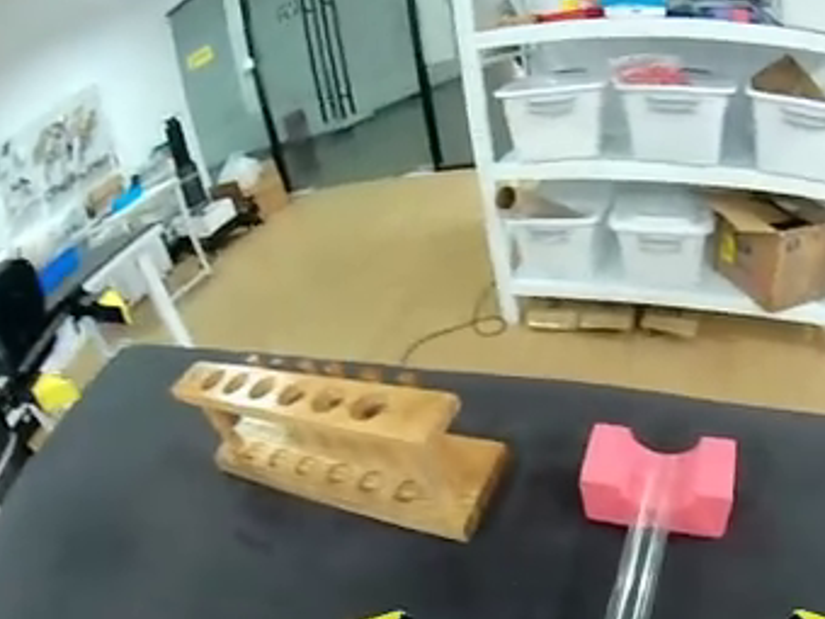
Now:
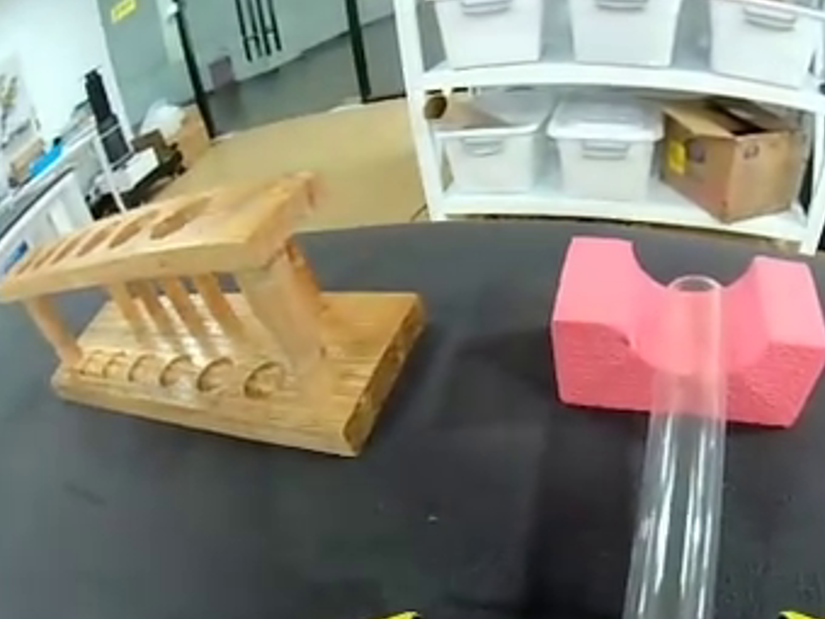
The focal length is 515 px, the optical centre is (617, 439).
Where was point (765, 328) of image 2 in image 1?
[695, 486]
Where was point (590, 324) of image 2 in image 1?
[600, 483]
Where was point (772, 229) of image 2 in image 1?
[815, 316]
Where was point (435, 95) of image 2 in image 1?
[504, 186]
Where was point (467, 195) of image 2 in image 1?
[534, 279]
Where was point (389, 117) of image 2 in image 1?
[460, 187]
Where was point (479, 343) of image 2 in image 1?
[541, 476]
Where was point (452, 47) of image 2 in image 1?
[519, 141]
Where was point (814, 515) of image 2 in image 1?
[724, 591]
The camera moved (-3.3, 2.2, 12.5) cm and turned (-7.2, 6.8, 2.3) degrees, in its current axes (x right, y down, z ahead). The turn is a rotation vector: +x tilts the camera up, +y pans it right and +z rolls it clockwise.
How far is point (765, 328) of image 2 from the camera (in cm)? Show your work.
Same point in image 1: (695, 486)
Lens distortion: small
With the camera's turn undone = (695, 486) rotated by (7.2, -6.8, -2.3) degrees = (634, 419)
Shift in x = 634 - 765 = -131 px
Pixels from centre = 634 - 617 = 17 px
Depth = (focal length * move right - pixels from centre * move ahead) / shift = (515 * (-3.3) - 17 * 12.5) / (-131) = (-1699.5 - 212.5) / (-131) = -1912 / (-131) = 14.6 cm
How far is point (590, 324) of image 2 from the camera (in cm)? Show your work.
Same point in image 1: (600, 483)
Lens distortion: small
With the camera's turn undone = (600, 483) rotated by (7.2, -6.8, -2.3) degrees = (539, 420)
Shift in y = 420 - 324 = 96 px
Pixels from centre = 420 - 439 = -19 px
Depth = (focal length * move down - pixels from centre * move ahead) / shift = (515 * 2.2 - (-19) * 12.5) / 96 = (1133 - (-237.5)) / 96 = 1370.5 / 96 = 14.3 cm
